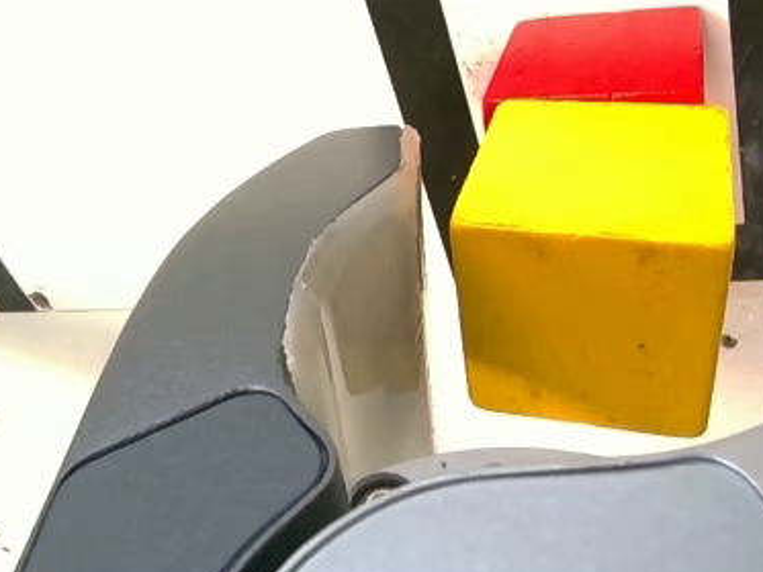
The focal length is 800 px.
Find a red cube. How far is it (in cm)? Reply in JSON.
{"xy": [626, 56], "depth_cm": 15.6}
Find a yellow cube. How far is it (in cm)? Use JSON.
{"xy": [594, 207], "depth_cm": 11.6}
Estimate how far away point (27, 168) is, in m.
0.26
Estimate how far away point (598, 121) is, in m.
0.13
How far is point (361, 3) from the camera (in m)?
0.19
